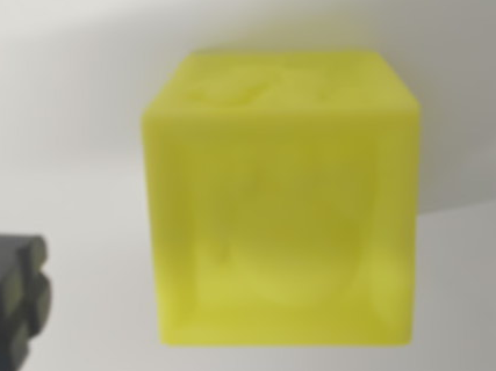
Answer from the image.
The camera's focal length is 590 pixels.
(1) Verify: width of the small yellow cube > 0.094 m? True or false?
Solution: false
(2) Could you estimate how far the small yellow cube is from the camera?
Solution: 0.113 m
